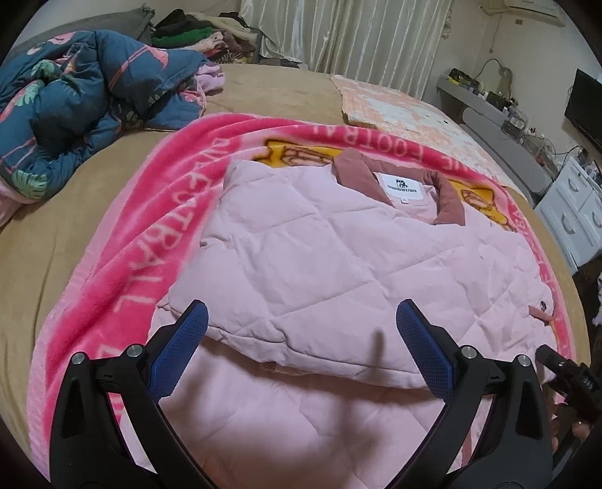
Prompt: Find the depth of the bright pink blanket located at (124, 263). A rough figure will do.
Response: 20 centimeters.

Prompt: How far back from the lens is the pale patterned mat located at (399, 109)? A rough figure will do.
Response: 85 centimeters.

Prompt: Going by depth from the camera, is the tan bed located at (282, 90) the nearer one relative to the dusty-rose collar located at (448, 196)?
Response: No.

Prompt: which is nearer, the surface at (215, 211) or the surface at (307, 312)
Response: The surface at (307, 312).

Prompt: I'm trying to tell which is farther from the camera, the surface at (199, 103) or the surface at (333, 269).
Response: The surface at (199, 103).

Prompt: Ranking the pale pink quilted jacket located at (319, 263) and the surface at (293, 77) by distance from the camera, which comes out farther?
Response: The surface at (293, 77).

Prompt: In terms of depth, which comes first from the camera: the surface at (248, 143) or the surface at (144, 304)?
Response: The surface at (144, 304).

Prompt: Taking depth into account, what's the distance between the pale patterned mat located at (399, 109) and the bright pink blanket located at (124, 263)? A rough figure will do.
Response: 109 centimeters.

